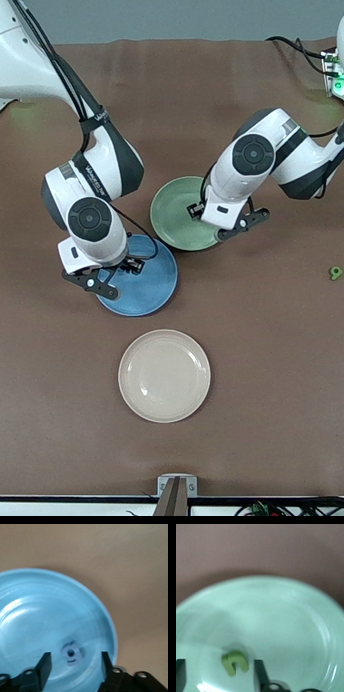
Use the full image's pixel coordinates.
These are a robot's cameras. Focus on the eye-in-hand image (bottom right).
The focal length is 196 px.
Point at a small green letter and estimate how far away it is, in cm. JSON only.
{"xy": [234, 662], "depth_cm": 20.0}
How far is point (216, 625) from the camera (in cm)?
18.1
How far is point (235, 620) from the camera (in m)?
0.18
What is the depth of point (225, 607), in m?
0.17
